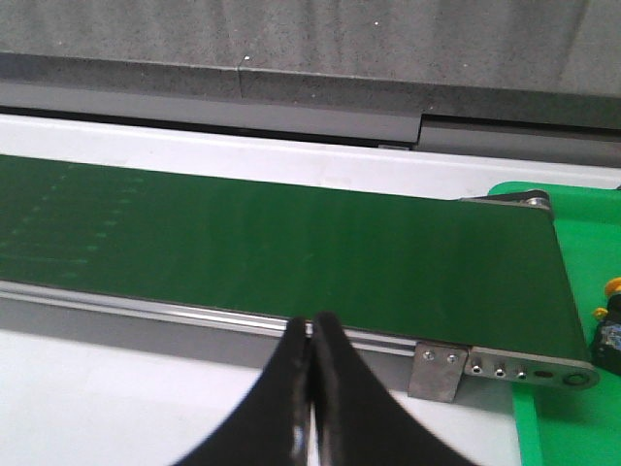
Q: the point at x=380, y=424 further from lens than the point at x=606, y=300
Reply YES or NO.
A: NO
Q: the point at x=357, y=400 further from lens than the point at x=586, y=140
Reply YES or NO.
A: NO
Q: the point at x=528, y=249 further from lens than the point at x=551, y=42
Reply YES or NO.
A: NO
Q: Find the distance between the point at x=239, y=49 and the camera. Answer in inches.
A: 23.7 inches
Q: Straight-line distance, the point at x=239, y=49 to the point at x=606, y=300? Answer in inches.
A: 19.1 inches
Q: How far is the point at x=586, y=140 from the point at x=551, y=42? Answer in inches.
A: 5.4 inches
